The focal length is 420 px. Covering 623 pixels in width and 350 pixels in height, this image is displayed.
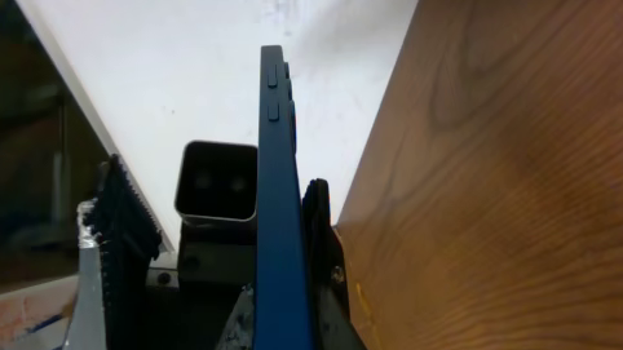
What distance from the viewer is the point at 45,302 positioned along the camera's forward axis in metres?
0.825

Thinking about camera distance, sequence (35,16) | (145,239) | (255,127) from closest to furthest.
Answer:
(145,239), (35,16), (255,127)

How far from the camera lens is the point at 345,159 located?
686mm

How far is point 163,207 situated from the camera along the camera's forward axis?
63.3cm

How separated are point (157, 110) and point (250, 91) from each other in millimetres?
104

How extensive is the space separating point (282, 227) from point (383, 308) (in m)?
0.743

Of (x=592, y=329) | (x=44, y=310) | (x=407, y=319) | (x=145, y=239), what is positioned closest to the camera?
(x=145, y=239)

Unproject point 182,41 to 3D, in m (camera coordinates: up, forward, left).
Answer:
(0.123, 0.377, 0.119)

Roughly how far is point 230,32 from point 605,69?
28.9cm

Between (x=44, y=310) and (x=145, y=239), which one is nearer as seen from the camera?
(x=145, y=239)

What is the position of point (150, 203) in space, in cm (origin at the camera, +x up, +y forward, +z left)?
(-4.3, 60.9, 24.1)

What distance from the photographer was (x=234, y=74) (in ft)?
1.425

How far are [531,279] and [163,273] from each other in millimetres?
331

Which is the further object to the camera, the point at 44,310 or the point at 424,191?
the point at 44,310

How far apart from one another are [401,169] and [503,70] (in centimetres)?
23.7

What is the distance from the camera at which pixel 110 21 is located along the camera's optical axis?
335 millimetres

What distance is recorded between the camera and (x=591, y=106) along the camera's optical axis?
0.944ft

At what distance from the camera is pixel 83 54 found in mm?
354

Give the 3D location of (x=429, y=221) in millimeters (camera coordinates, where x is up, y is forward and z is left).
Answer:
(-58, 535, -145)

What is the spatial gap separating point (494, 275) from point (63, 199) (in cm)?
85.6

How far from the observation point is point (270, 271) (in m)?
0.080

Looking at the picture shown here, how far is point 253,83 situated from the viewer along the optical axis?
17.91 inches

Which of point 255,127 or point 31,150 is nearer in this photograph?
point 255,127
